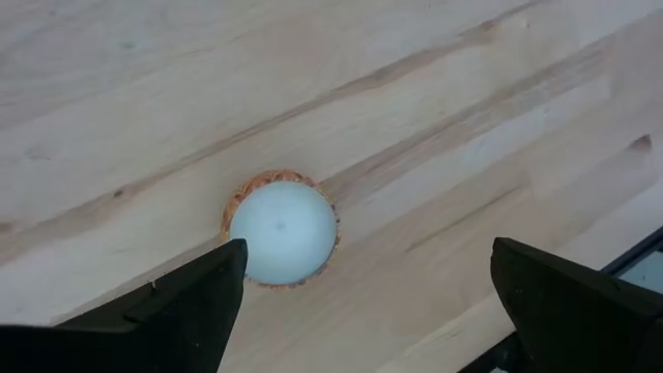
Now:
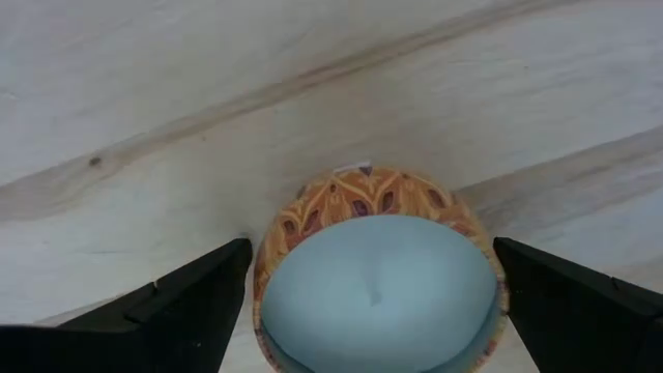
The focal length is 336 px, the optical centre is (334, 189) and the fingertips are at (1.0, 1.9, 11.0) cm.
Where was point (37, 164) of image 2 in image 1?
[78, 201]
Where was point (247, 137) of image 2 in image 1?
[203, 171]
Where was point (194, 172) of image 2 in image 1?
[176, 194]
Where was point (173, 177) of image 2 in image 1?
[164, 198]
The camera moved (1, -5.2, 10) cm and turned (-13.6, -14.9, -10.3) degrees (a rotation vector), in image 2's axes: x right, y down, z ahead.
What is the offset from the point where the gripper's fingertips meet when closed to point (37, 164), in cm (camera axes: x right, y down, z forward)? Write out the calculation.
Same point in image 1: (78, 201)
Lens distortion: small
Without the rotation = (78, 201) rotated by (13.6, 14.9, 10.3) degrees = (198, 90)
Disparity in x = 198 - 37 = 161 px
Pixels from centre = 198 - 334 = -136 px
Depth = (focal length × move right - pixels from centre × move ahead) / disparity = (336 × 1 - (-136) × 10) / 161 = (336 - (-1360)) / 161 = 1696 / 161 = 10.5 cm
Right of the camera = (x - centre x) × depth / focal length = (37 - 334) × 10.5 / 336 = -9.3 cm
Down from the camera = (y - centre y) × depth / focal length = (164 - 189) × 10.5 / 336 = -0.8 cm
From the fingertips = (right, down, depth) - fingertips = (-9.3, -0.8, 10.5) - (1.0, 1.9, 11.0) = (-10.3, -2.7, -0.5) cm
Between the fingers? no
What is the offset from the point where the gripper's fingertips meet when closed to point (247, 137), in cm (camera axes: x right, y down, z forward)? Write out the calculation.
Same point in image 1: (203, 171)
Lens distortion: small
Without the rotation = (203, 171) rotated by (13.6, 14.9, 10.3) degrees = (305, 77)
Disparity in y = 77 - 137 = -60 px
Pixels from centre = 77 - 189 = -112 px
Depth = (focal length × move down - pixels from centre × move ahead) / disparity = (336 × (-5.2) - (-112) × 10) / (-60) = (-1747.2 - (-1120)) / (-60) = -627.2 / (-60) = 10.5 cm
Right of the camera = (x - centre x) × depth / focal length = (247 - 334) × 10.5 / 336 = -2.7 cm
Down from the camera = (y - centre y) × depth / focal length = (137 - 189) × 10.5 / 336 = -1.6 cm
From the fingertips = (right, down, depth) - fingertips = (-2.7, -1.6, 10.5) - (1.0, 1.9, 11.0) = (-3.7, -3.5, -0.5) cm
Between the fingers? no
